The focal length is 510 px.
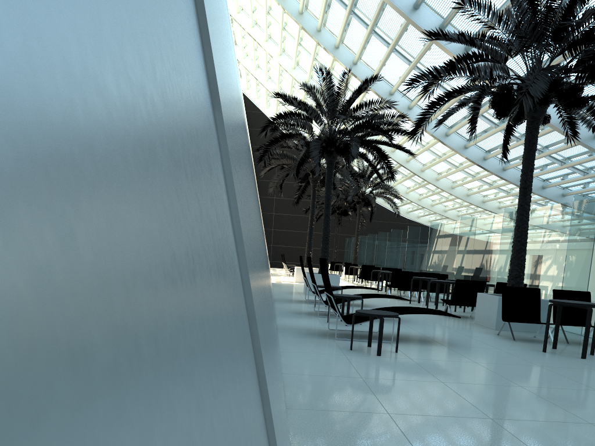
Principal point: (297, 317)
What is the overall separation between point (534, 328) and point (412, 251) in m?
11.5

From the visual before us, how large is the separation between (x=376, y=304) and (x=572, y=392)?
856 centimetres

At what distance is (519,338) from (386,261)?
1782 cm

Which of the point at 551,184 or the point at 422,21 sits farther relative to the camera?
the point at 551,184

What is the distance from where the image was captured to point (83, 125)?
9.3 inches

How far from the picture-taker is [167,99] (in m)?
0.51

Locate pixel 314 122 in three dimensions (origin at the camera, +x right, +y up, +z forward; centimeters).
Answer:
(106, 1247, 3248)

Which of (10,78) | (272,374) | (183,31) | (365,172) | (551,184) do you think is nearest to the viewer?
(10,78)

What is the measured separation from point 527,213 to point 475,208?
75.6ft

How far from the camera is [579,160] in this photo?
57.7ft

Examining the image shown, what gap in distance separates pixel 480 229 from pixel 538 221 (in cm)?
324

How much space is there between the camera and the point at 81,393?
0.61 feet

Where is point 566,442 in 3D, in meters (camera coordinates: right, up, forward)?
(1.89, -0.88, 3.55)

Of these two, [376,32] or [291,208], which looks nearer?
[376,32]

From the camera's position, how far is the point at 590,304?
23.4 feet

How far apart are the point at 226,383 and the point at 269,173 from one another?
4017 cm

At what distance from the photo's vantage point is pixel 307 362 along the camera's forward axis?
5.61 metres

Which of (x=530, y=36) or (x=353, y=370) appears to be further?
(x=530, y=36)

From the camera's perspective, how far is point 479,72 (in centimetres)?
967

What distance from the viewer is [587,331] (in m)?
7.08

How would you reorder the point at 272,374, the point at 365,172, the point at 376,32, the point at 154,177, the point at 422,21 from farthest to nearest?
1. the point at 365,172
2. the point at 376,32
3. the point at 422,21
4. the point at 272,374
5. the point at 154,177

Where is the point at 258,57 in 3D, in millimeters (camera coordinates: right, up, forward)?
(-2355, 15624, 30423)

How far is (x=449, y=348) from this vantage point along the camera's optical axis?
725cm
